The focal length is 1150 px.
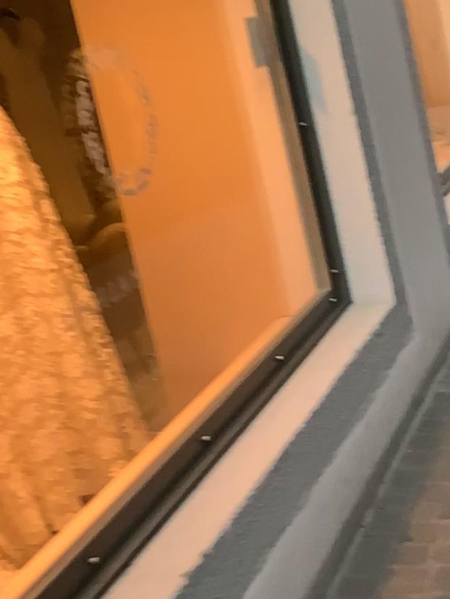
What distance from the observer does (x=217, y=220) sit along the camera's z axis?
3.70 meters

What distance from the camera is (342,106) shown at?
352cm

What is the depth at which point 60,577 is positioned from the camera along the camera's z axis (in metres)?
2.14

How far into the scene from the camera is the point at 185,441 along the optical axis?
273 centimetres

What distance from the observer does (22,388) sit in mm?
3253

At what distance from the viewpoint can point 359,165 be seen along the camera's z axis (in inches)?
140

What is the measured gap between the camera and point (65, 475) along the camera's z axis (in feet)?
10.8

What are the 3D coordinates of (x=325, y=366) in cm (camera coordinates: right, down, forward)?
(27, 18, 310)

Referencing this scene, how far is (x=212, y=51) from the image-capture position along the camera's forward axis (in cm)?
355

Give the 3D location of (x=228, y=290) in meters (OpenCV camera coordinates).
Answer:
(0.01, -0.03, 3.75)

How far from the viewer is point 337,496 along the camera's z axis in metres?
2.89
